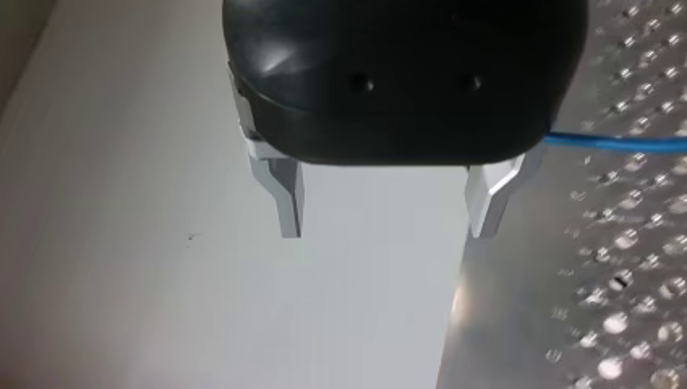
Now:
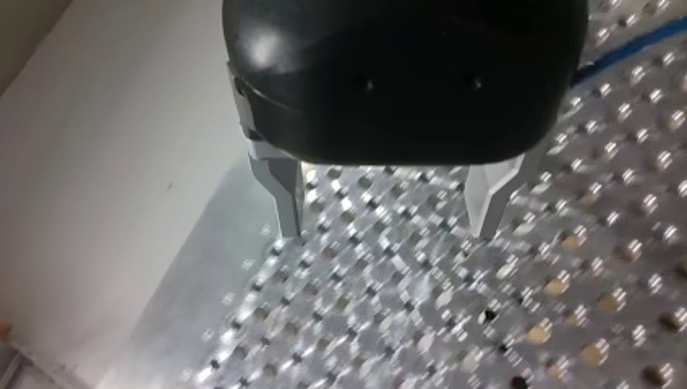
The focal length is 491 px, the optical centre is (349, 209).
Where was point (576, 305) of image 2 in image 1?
out of view
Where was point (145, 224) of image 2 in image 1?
[171, 284]
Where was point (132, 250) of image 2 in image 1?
[163, 314]
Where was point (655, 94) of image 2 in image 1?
out of view
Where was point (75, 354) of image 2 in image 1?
out of view
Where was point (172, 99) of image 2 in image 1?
[171, 145]
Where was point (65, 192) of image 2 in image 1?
[73, 260]
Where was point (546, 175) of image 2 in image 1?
out of view
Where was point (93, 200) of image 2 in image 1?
[107, 265]
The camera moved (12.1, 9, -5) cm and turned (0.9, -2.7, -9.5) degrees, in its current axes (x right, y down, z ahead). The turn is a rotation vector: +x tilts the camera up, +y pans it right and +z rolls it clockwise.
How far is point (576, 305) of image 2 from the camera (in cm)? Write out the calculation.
In image 1: out of view, so can't triangulate
Depth by eye ≈ 18.5 cm
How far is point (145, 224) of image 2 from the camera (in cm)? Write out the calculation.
In image 1: (171, 284)
Lens distortion: small
With the camera's turn undone = (171, 284) rotated by (-0.9, 2.7, 9.5) degrees = (186, 262)
Parallax in x = 186 - 145 = 41 px
Pixels from centre = 186 - 349 = -163 px
Depth = (focal length × move right - pixels from centre × move ahead) / parallax = (491 × 12.1 - (-163) × (-5)) / 41 = (5941.1 - 815) / 41 = 5126.1 / 41 = 125.0 cm
